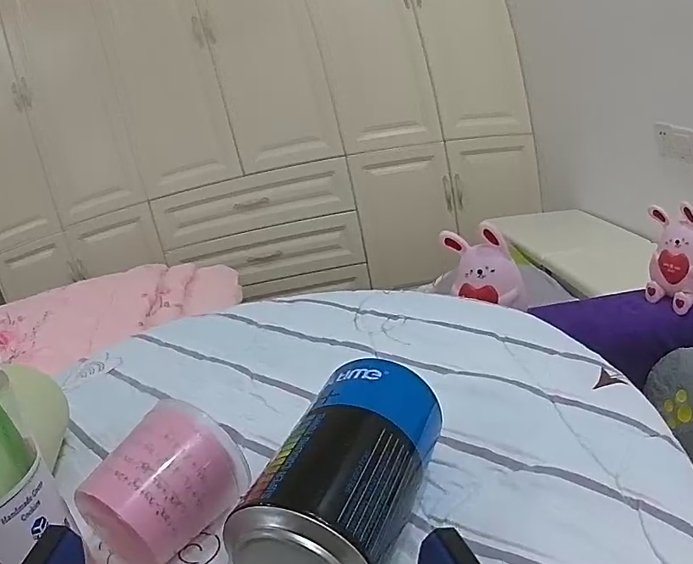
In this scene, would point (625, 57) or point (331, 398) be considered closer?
point (331, 398)

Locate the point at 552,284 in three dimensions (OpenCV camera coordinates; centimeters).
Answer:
(51.1, -1.6, 123.2)

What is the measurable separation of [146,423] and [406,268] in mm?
1968

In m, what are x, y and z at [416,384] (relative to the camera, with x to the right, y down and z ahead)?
(0.034, 0.048, 0.245)

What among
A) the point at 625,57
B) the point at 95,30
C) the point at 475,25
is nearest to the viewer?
the point at 625,57

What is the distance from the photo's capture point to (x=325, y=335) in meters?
0.446

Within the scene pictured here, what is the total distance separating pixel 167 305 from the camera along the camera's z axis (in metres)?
1.309

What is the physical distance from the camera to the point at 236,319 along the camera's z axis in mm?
518

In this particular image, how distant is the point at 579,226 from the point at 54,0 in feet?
6.936

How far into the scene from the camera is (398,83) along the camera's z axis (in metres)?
1.958

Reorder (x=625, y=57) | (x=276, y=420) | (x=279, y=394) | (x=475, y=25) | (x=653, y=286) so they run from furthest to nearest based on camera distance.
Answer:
(x=475, y=25) → (x=625, y=57) → (x=653, y=286) → (x=279, y=394) → (x=276, y=420)

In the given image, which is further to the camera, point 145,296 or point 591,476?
point 145,296

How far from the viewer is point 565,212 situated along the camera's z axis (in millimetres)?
1785

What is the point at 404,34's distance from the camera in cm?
190.0

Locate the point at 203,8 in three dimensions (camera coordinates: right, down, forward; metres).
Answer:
(-0.486, -1.092, 1.791)

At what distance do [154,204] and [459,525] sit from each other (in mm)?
2002

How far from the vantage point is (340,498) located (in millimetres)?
171

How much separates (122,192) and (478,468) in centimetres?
201.8

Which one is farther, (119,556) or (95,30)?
(95,30)

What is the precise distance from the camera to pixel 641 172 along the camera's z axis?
4.493 feet

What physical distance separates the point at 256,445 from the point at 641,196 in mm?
1502

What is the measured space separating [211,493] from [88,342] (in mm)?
979

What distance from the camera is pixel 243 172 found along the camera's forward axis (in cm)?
200.2
